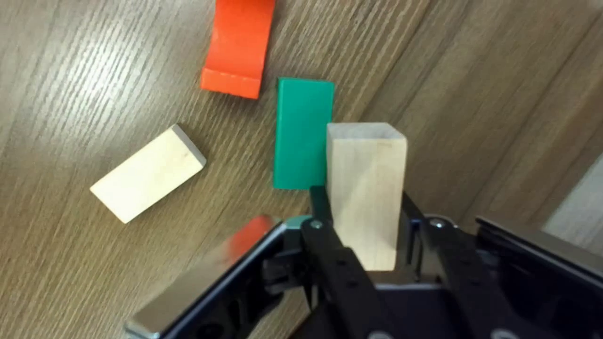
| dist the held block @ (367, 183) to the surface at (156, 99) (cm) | 13.2 |
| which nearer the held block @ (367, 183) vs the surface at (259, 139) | held block @ (367, 183) |
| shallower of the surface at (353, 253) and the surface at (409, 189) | surface at (353, 253) |
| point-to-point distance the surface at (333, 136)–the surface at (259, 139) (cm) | 7.5 |
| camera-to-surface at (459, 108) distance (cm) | 22.1 |
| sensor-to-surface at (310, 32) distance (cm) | 19.8 |
